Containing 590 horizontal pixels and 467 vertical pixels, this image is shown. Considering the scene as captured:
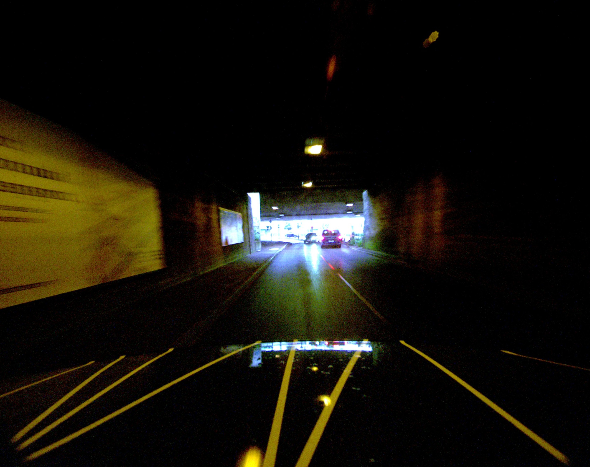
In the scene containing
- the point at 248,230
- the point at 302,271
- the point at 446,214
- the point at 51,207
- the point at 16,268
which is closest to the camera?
the point at 16,268

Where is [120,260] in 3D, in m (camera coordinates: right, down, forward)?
(-3.45, 0.48, 4.08)

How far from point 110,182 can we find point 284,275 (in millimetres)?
5974

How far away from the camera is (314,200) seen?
837 inches

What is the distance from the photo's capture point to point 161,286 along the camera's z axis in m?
5.25

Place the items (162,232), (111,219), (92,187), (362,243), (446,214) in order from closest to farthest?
(92,187) → (111,219) → (162,232) → (446,214) → (362,243)

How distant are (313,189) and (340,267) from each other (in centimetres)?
623

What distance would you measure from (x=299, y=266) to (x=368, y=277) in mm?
3905

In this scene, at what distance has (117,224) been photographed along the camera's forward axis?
407 cm

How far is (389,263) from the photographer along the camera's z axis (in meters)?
10.2

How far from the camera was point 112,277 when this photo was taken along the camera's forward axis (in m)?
3.88

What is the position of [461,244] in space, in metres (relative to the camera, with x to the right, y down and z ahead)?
(5.16, 0.28, 6.47)

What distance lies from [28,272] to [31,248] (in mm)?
314

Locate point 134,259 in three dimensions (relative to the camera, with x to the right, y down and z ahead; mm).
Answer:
(-3451, 510, 4419)

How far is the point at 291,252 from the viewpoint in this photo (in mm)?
17433

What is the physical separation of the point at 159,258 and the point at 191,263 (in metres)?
1.59

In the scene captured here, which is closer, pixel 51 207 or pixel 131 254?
pixel 51 207

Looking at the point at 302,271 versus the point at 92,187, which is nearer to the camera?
the point at 92,187

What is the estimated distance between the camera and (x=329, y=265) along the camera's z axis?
1059 cm

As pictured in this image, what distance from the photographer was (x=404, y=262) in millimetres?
9916

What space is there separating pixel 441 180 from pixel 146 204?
9160 mm

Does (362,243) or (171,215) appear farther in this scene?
(362,243)

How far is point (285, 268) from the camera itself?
992 centimetres
